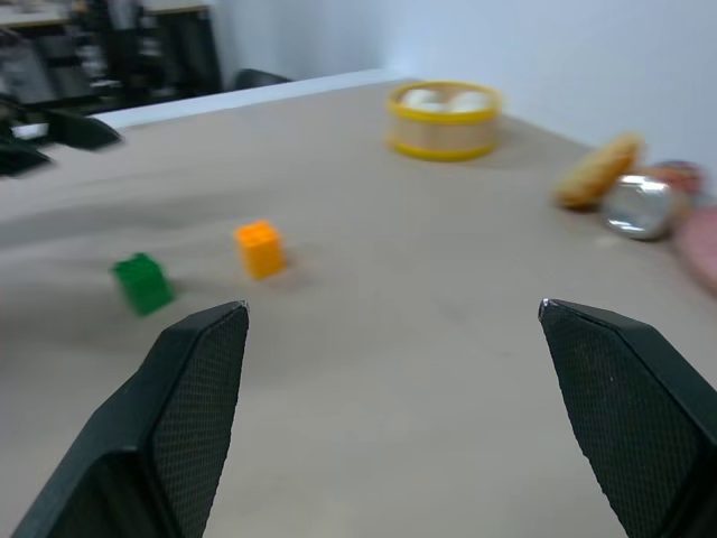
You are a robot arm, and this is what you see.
Would a block dropped immediately to the image-left of the orange-yellow cube at pixel (258, 240) crowd the space between the orange-yellow cube at pixel (258, 240) and the green cube at pixel (146, 286)?
Yes
If a detector's box slid from the green cube at pixel (146, 286) onto the orange-yellow cube at pixel (258, 240) by mistake, did it slide left or right?
Right
